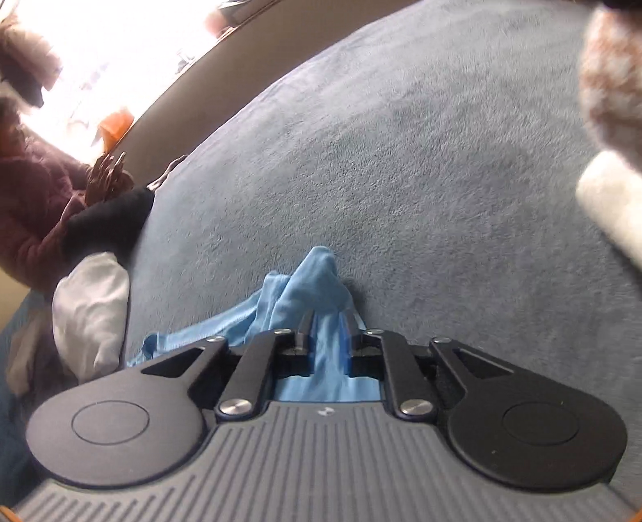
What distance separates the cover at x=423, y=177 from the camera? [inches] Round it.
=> about 9 in
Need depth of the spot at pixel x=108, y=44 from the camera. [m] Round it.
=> about 1.33 m
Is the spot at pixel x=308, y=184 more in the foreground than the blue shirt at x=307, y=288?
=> no
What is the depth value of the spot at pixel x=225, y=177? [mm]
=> about 458 mm
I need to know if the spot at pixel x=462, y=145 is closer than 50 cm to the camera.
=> yes
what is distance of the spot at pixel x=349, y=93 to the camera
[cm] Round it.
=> about 37 cm
